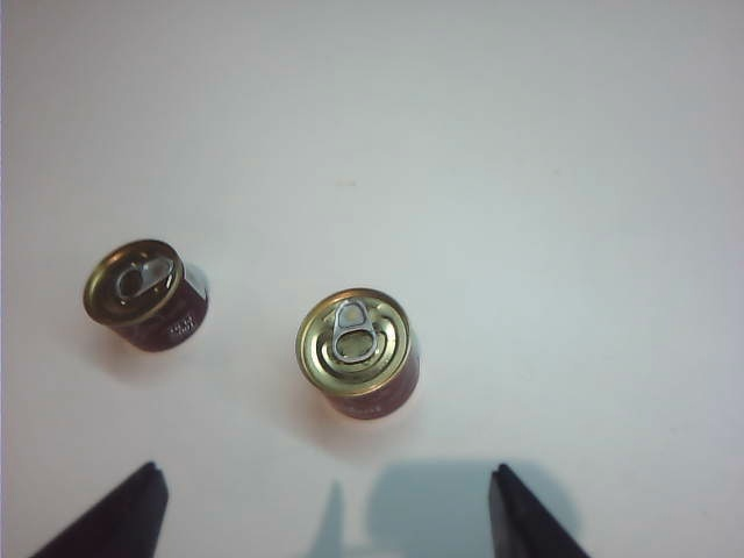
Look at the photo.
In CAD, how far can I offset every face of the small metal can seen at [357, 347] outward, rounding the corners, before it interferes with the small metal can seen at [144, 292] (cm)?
7.8

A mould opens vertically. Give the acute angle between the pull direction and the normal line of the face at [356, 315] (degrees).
2

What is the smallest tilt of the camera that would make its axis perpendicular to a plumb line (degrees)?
56

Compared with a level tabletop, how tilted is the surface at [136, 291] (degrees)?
1

